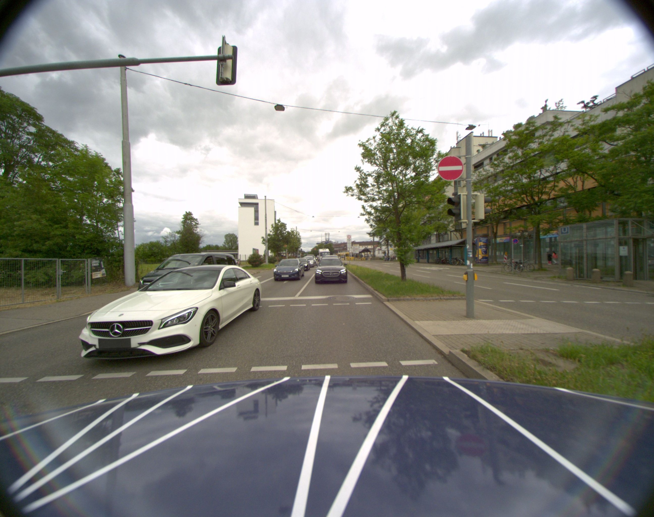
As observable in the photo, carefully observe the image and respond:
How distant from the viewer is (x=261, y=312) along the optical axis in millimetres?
7207

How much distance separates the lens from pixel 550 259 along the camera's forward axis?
27.9m

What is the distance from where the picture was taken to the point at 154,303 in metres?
4.10

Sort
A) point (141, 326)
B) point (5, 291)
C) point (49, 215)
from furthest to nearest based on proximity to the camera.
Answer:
point (49, 215) → point (5, 291) → point (141, 326)

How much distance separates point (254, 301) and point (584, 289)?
54.6 ft

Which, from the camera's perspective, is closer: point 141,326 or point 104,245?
point 141,326

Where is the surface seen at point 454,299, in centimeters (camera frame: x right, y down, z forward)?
(420, 126, 763)

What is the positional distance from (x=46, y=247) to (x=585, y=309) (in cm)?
1996

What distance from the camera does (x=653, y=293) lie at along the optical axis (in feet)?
33.0

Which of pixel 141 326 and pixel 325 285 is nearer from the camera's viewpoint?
pixel 141 326

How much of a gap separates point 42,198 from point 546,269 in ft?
114

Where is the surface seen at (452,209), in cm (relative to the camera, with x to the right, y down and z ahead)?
(287, -118, 532)

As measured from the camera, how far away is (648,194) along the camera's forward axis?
12.8 meters

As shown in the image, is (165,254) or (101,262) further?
(165,254)

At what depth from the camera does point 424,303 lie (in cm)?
718

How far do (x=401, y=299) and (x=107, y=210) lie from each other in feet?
46.5

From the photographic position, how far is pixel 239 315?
216 inches

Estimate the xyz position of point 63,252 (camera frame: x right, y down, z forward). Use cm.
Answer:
(-1271, -43, 1101)

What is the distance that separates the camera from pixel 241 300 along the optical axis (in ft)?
18.4

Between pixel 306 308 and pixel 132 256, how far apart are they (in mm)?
10001

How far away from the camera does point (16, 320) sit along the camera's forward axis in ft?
21.2

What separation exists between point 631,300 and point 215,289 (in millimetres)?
15047

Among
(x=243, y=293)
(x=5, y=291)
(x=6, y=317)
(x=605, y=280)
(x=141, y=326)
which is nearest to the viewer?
(x=141, y=326)
